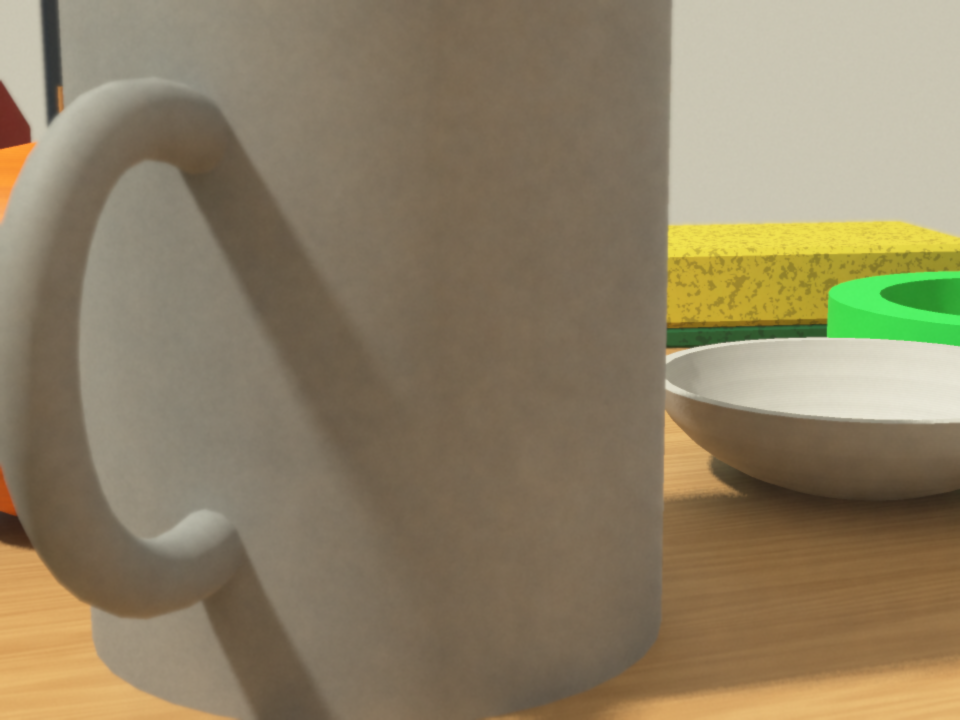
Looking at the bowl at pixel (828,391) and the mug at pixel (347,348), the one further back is the bowl.
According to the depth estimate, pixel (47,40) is 314 centimeters from the camera.
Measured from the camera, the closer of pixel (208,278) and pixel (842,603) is pixel (208,278).
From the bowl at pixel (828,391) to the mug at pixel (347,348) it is 19 centimeters.
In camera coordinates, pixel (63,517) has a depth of 18 centimeters.
